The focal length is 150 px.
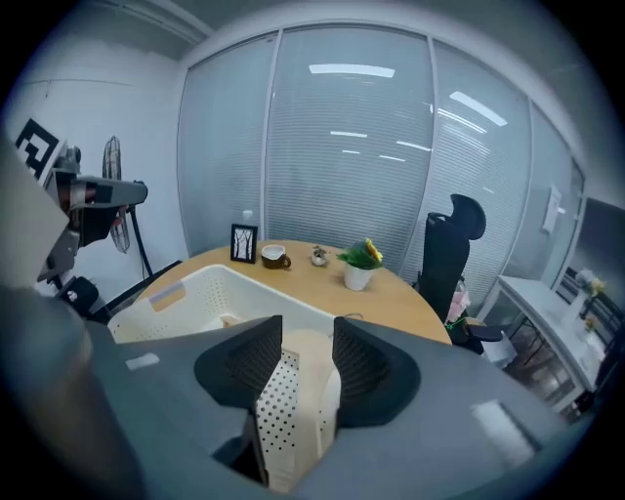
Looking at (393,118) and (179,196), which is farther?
(179,196)

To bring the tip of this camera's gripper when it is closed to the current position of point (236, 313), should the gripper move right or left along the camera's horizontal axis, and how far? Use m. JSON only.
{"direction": "left", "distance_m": 0.169}

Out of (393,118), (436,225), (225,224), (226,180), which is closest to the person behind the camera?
(436,225)

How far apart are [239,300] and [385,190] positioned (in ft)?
2.973

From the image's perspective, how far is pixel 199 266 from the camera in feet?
1.652

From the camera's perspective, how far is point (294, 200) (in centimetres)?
96.3

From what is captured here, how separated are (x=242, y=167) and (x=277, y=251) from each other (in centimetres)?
80.5

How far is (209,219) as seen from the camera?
1204 millimetres

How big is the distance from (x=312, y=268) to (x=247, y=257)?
0.882 feet

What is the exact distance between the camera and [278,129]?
801 mm

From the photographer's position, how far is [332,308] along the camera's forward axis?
40.8 cm

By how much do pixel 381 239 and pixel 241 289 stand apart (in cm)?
88.6

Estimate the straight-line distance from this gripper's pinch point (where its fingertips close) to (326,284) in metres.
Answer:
0.409

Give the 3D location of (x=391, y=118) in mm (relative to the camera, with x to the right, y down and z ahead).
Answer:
(463, -740, 625)

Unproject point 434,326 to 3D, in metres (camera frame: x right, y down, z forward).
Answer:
(0.368, 0.237, 0.333)

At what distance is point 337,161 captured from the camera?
0.805 meters

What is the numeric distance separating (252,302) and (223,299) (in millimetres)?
94

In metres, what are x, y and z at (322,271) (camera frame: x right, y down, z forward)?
(0.048, 0.097, 0.572)

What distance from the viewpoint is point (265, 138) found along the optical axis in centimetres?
83.5

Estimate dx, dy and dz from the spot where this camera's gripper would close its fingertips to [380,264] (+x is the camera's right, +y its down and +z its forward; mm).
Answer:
(213, -3, 305)

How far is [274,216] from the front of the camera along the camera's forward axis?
1041mm

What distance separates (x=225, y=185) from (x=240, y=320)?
1120 millimetres

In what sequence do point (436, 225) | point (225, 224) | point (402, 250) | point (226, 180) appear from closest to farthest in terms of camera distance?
point (436, 225), point (402, 250), point (226, 180), point (225, 224)

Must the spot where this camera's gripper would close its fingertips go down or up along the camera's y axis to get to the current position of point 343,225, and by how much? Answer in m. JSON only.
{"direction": "up", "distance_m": 0.198}

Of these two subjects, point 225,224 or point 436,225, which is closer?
point 436,225

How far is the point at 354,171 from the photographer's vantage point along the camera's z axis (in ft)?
2.628

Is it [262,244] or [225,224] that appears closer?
[262,244]
